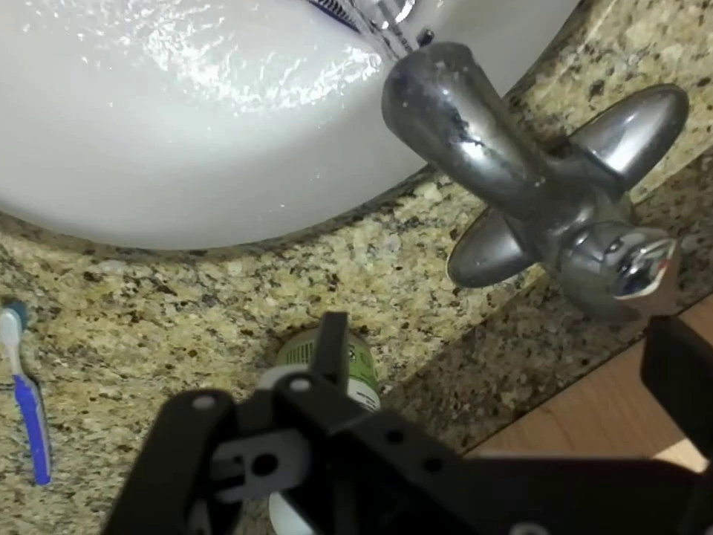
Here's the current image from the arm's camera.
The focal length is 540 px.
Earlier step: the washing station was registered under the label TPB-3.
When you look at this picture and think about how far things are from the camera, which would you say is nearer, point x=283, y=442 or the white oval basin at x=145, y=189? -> Point x=283, y=442.
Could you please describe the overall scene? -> The photograph looks down on a white sink set into a speckled stone countertop, with water running from a metal faucet. A toothbrush lies on the counter, and a container with a green label is partly hidden behind a black gripper. A wood-toned surface is visible beyond the edge of the stone.
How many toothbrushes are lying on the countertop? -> There is one toothbrush on the countertop.
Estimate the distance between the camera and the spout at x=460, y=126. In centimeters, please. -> 19.8 cm.
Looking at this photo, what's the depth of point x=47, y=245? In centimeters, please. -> 31.0 cm.
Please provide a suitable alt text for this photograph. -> A view from above of a sink with running water, a metal faucet and a speckled stone counter, with a black gripper in the foreground.
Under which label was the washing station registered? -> TPB-3
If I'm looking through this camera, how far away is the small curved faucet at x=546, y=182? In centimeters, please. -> 21.5 cm.
